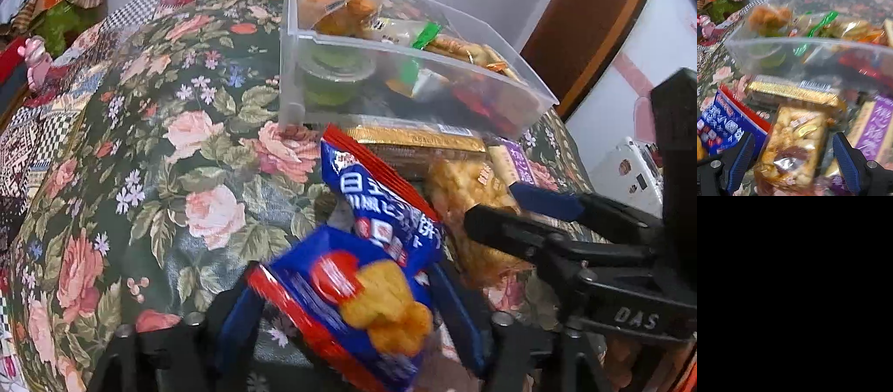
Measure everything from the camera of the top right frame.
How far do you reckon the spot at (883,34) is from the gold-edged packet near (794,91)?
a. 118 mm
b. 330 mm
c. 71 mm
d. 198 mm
a
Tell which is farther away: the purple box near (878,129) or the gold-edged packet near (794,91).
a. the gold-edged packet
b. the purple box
a
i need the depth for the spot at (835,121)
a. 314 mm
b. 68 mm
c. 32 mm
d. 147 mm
d
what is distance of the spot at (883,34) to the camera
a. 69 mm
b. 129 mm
b
